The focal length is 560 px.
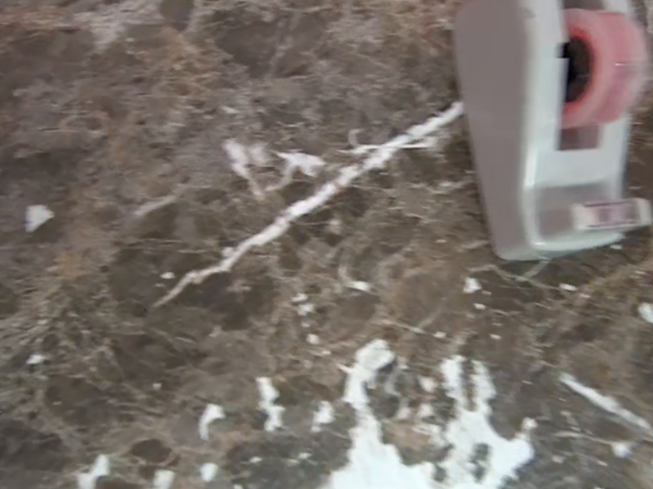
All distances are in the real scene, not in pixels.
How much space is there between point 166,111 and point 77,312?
86 millimetres

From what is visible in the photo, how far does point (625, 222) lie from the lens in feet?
0.795

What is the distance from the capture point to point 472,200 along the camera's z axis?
0.271 metres

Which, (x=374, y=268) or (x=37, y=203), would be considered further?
(x=374, y=268)

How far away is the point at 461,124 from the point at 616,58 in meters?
0.067

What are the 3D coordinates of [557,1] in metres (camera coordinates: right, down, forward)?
(0.092, -0.093, 0.236)

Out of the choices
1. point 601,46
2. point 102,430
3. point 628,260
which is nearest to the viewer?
point 102,430

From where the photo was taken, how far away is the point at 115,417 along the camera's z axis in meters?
0.210

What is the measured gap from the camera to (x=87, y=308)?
211 millimetres

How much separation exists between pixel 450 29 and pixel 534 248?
108 millimetres

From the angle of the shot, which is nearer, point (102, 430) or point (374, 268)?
point (102, 430)

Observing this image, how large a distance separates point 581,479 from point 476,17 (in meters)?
0.202

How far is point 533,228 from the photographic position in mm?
249

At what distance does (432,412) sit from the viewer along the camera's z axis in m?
0.253

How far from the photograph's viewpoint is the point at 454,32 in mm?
275

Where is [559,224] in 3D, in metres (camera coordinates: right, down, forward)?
(0.093, -0.008, 0.242)

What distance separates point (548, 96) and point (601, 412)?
0.463 feet

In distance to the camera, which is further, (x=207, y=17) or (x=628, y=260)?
(x=628, y=260)

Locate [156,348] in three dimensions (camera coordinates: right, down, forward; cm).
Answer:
(-6.8, 3.8, 21.8)

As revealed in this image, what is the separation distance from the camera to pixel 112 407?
210 millimetres

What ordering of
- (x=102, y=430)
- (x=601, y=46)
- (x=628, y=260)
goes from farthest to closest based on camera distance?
(x=628, y=260) → (x=601, y=46) → (x=102, y=430)

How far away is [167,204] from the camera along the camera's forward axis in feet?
0.738

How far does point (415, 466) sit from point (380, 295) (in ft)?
0.223
